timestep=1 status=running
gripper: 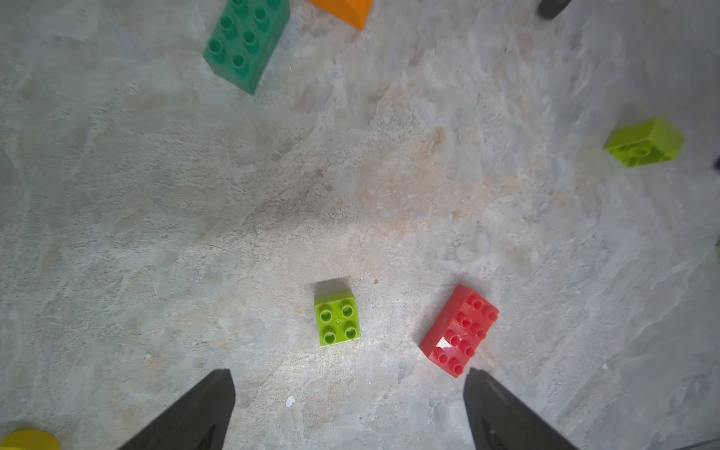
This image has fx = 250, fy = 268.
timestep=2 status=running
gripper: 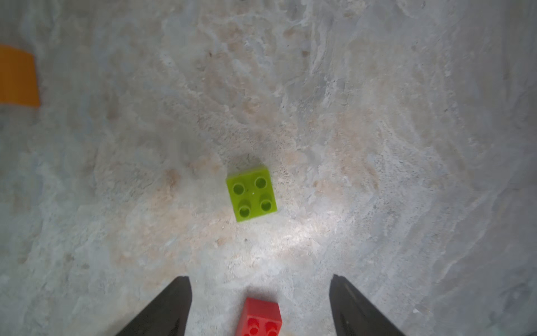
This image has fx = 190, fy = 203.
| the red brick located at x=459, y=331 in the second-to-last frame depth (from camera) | 20 cm |
